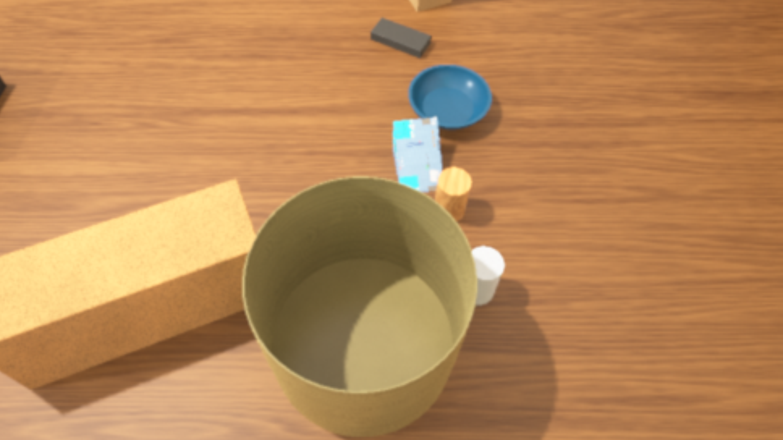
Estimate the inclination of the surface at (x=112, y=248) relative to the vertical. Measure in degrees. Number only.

90

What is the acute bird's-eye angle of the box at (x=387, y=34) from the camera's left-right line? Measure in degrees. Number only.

28

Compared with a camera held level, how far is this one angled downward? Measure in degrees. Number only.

60

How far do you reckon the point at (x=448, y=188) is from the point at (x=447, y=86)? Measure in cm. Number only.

18.1

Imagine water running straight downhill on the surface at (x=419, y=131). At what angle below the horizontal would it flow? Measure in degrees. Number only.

37

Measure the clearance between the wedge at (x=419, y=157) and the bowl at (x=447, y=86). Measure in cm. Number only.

0.6

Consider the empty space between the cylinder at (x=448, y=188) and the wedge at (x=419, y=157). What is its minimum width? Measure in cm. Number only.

0.9

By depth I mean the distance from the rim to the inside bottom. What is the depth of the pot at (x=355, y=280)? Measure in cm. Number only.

14.1

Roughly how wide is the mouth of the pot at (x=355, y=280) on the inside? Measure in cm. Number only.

16.9

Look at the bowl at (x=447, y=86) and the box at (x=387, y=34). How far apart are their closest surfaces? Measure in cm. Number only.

4.2

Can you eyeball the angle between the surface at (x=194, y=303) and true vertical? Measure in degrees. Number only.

0

